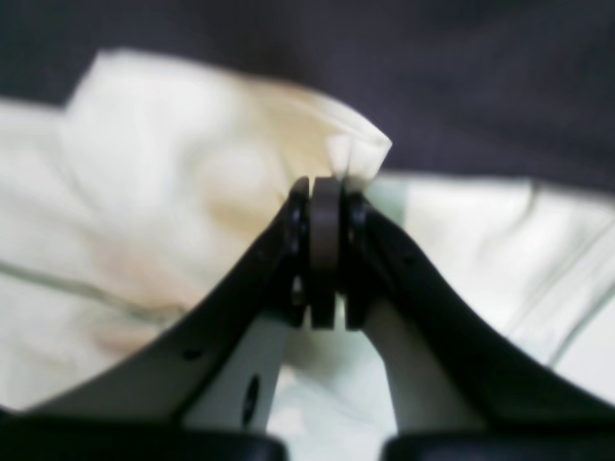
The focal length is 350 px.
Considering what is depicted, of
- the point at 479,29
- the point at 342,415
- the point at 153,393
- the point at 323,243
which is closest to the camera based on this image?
the point at 153,393

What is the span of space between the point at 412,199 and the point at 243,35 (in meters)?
0.103

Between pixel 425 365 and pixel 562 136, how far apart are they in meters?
0.133

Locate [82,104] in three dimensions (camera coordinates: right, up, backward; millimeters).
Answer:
(-108, 61, -176)

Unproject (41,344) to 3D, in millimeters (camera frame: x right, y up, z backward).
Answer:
(-157, -68, -219)

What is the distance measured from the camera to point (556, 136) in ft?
0.461

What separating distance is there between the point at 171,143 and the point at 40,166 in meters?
0.073

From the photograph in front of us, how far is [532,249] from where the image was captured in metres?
0.154

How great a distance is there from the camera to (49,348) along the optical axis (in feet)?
0.718

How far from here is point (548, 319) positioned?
16.1 centimetres

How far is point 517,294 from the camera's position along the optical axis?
16.1 centimetres

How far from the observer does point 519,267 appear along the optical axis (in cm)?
15.7

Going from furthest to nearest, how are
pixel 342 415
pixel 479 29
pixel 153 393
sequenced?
pixel 342 415 > pixel 479 29 > pixel 153 393

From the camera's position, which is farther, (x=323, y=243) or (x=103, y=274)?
(x=103, y=274)

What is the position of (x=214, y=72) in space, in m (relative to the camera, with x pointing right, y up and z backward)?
(-0.041, 0.071, -0.161)

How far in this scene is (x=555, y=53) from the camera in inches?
5.26

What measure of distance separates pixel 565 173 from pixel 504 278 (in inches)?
2.09

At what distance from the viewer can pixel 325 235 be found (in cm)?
9.4

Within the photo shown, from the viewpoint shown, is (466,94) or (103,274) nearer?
(466,94)

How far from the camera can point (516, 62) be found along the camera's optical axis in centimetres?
13.7

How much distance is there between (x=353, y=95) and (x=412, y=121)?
2.8cm

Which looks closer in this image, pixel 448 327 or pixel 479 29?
pixel 448 327

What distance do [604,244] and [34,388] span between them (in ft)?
1.072
